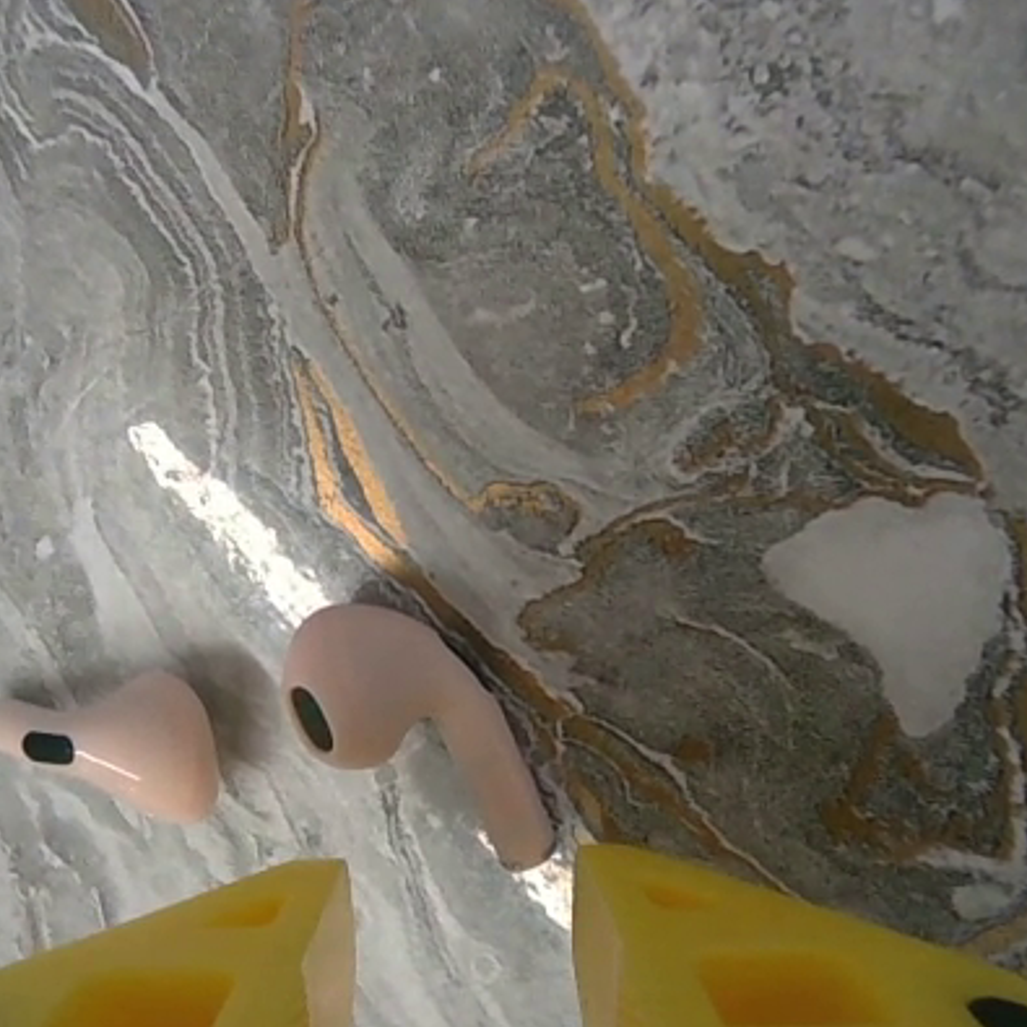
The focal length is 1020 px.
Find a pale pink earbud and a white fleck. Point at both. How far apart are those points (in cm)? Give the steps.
Pale pink earbud: pixel (370, 669), depth ~ 9.4 cm
White fleck: pixel (906, 578), depth ~ 8.8 cm
Offset across the image ~ 4.8 cm
Depth offset = 9.4 - 8.8 = 0.6 cm
Total distance = sqrt(offset across the image**2 + depth offset**2) = sqrt(4.8**2 + 0.6**2) = 4.8 cm
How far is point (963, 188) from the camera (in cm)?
8.1
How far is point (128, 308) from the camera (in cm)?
10.6
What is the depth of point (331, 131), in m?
0.095
